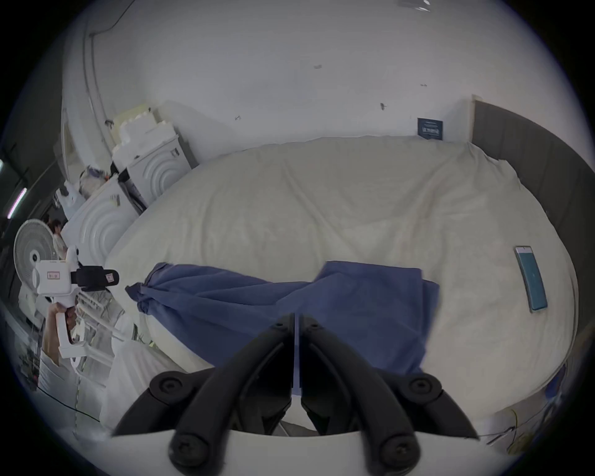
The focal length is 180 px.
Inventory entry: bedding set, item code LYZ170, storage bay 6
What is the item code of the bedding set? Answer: The item code of the bedding set is LYZ170.
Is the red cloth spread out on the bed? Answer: The cloth lying on the bed is blue, not red.
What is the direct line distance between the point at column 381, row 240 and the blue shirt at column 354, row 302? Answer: 0.15 m.
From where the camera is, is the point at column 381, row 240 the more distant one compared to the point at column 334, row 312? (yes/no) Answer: Yes.
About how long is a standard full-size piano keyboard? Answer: About 1.2 metres
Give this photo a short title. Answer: Gripper over a blue cloth on a bed
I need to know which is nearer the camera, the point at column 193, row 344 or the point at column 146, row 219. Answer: The point at column 193, row 344.
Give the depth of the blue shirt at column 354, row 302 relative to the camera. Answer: 0.23 m.
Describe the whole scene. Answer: A wide-angle view shows a bed with a pale sheet, with a crumpled blue cloth lying near the front and a phone-like object on the right. Black gripper jaws reach in from the bottom edge. On the left are a fan, white appliances and another white device with a black part, and a plain white wall is behind the bed.
